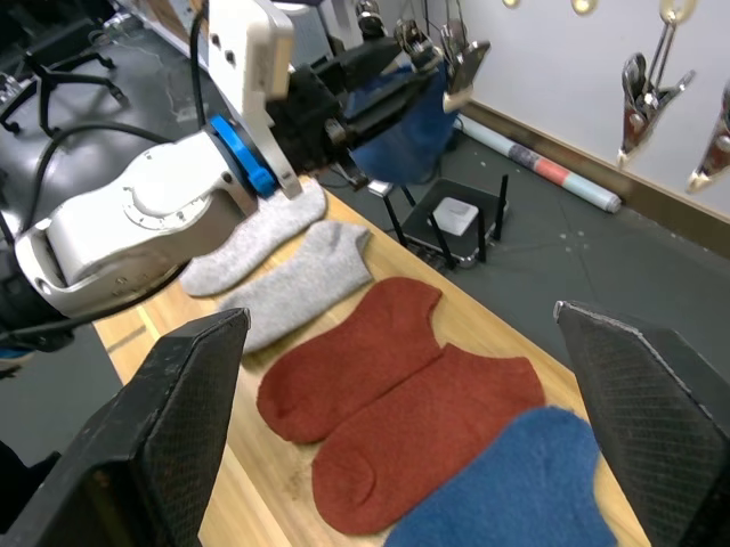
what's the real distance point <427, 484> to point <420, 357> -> Around 10.3 centimeters.
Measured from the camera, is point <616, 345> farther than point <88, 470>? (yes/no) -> yes
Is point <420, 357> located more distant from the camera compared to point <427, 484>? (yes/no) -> yes
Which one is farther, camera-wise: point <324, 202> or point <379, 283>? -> It's point <324, 202>.
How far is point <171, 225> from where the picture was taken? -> Approximately 24.4 centimeters.
